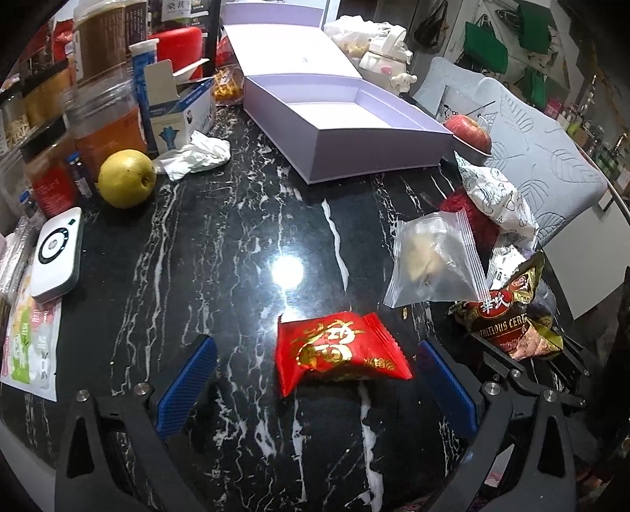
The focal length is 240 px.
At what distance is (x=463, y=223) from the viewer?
0.530 feet

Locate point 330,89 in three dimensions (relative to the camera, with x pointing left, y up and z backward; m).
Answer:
(-0.030, 0.312, -0.344)

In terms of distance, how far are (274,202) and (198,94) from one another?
16.6 cm

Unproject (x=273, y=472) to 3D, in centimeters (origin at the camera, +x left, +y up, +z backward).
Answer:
(2.2, -11.0, -9.3)

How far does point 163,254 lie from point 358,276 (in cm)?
14.5

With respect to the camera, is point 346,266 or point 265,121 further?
point 265,121

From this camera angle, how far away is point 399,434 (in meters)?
0.11

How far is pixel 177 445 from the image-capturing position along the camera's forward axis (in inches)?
3.55

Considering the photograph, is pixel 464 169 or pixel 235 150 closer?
pixel 464 169

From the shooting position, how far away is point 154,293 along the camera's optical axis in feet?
0.45

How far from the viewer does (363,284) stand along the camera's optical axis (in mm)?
168

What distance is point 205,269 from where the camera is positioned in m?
0.15

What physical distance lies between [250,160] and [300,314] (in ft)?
0.57

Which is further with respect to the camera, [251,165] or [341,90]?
[341,90]

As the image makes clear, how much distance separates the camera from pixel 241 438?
0.10 m

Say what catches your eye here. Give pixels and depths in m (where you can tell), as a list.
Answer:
- clear pouch [433, 262]
- crumpled tissue [197, 155]: 0.198 m
- flat green-and-white sachet [29, 346]
- small blue-and-white carton [177, 118]: 0.178 m
- yellow pear [126, 178]: 0.143 m
- open lavender gift box [346, 130]: 0.185 m

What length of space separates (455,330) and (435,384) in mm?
93

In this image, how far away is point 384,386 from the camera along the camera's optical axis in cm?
13.0
